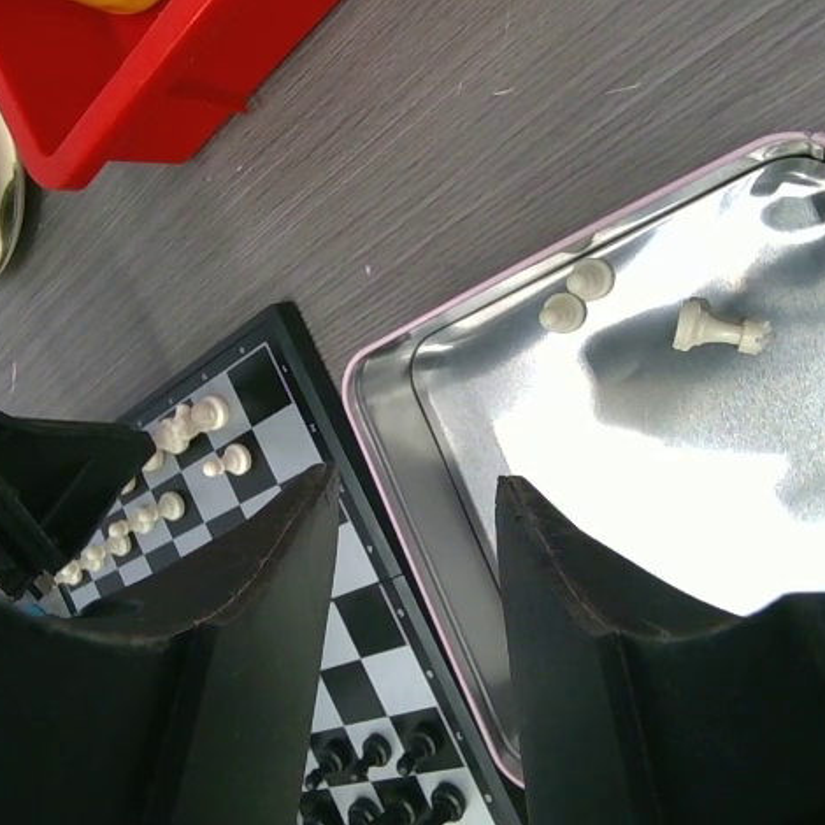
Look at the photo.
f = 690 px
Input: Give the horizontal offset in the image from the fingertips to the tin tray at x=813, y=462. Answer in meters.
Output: Seen from the wrist camera, the tin tray at x=813, y=462 is offset from the fingertips by 0.136 m to the right.
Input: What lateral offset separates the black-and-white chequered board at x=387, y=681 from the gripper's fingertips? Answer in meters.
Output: The TCP must translate sideways to align with the black-and-white chequered board at x=387, y=681, by 0.017 m to the left.
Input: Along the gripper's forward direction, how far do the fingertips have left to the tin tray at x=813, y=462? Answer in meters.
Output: To be level with the tin tray at x=813, y=462, the gripper must still advance 0.055 m.
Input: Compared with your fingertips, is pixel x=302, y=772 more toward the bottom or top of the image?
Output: Pixel x=302, y=772 is nearer the bottom of the image than the fingertips.
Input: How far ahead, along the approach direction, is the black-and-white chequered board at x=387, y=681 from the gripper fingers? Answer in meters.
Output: The axial distance from the jaws to the black-and-white chequered board at x=387, y=681 is 0.029 m.
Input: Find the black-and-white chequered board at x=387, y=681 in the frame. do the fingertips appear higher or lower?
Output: In the frame, the fingertips appear higher than the black-and-white chequered board at x=387, y=681.
